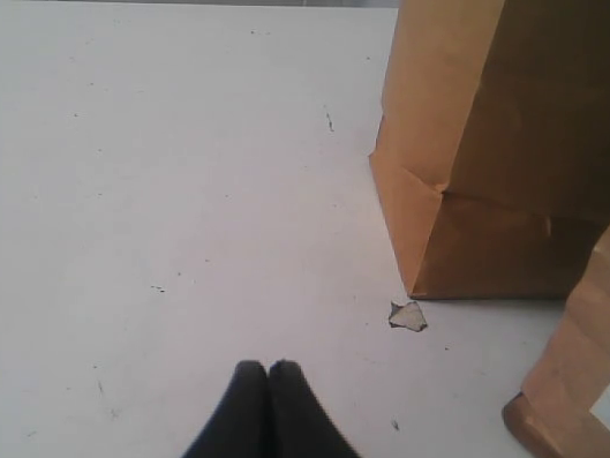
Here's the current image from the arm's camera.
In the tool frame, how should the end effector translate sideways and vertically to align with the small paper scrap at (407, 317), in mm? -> The in-plane displacement from the gripper axis to the small paper scrap at (407, 317) amounts to 80 millimeters right and 72 millimeters down.
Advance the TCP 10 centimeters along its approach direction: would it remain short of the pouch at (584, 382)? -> no
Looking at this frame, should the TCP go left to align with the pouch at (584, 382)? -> no
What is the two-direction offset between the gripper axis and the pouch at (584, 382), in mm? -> To line the gripper up with the pouch at (584, 382) in its own frame, it should move 122 millimeters right and 51 millimeters down.
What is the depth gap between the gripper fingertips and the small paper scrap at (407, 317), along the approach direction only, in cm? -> Counting only the direction the gripper points, the small paper scrap at (407, 317) is ahead of the jaw tips by 17.9 centimeters.
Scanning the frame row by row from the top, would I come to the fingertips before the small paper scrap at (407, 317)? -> No.
